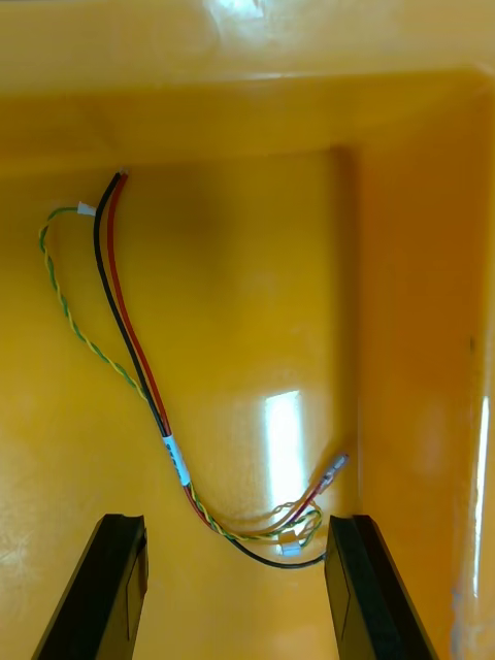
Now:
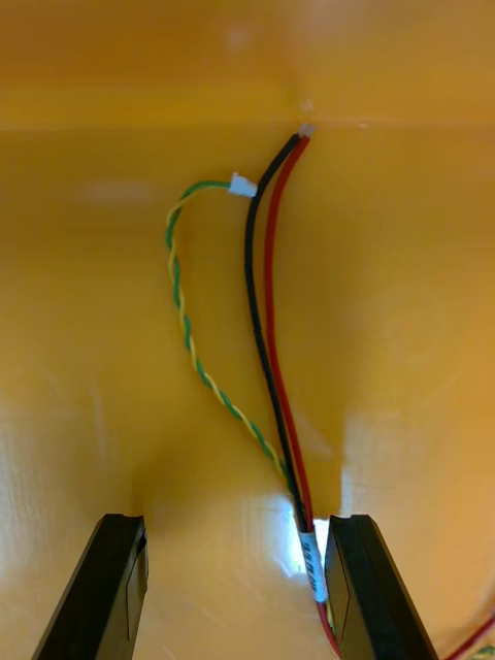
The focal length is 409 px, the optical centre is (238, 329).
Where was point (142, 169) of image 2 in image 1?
[20, 202]
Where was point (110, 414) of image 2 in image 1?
[20, 364]
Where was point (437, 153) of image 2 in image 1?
[215, 177]
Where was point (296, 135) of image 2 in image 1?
[118, 173]
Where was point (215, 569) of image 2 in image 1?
[107, 467]
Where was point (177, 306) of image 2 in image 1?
[55, 289]
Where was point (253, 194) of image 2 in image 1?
[94, 214]
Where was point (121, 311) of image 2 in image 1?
[18, 295]
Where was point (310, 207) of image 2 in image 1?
[135, 219]
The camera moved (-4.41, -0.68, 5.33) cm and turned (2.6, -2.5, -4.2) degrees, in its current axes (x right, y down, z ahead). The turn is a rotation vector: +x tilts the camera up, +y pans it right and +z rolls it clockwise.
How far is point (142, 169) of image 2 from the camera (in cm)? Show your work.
Match in image 1: (20, 202)
Lens distortion: small
Corrected for the turn = (20, 202) rotated by (-2.6, 2.5, 4.2) degrees = (54, 210)
Disparity in x = 54 - 142 = -88 px
Pixels from centre = 54 - 238 = -184 px
Depth = (focal length * move right - pixels from centre * move ahead) / disparity = (409 * (-4.41) - (-184) * 5.33) / (-88) = (-1803.69 - (-980.72)) / (-88) = -822.97 / (-88) = 9.4 cm
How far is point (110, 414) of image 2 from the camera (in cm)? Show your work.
Match in image 1: (20, 364)
Lens distortion: small
Corrected for the turn = (20, 364) rotated by (-2.6, 2.5, 4.2) degrees = (39, 367)
Disparity in x = 39 - 110 = -71 px
Pixels from centre = 39 - 238 = -199 px
Depth = (focal length * move right - pixels from centre * move ahead) / disparity = (409 * (-4.41) - (-199) * 5.33) / (-71) = (-1803.69 - (-1060.67)) / (-71) = -743.02 / (-71) = 10.5 cm
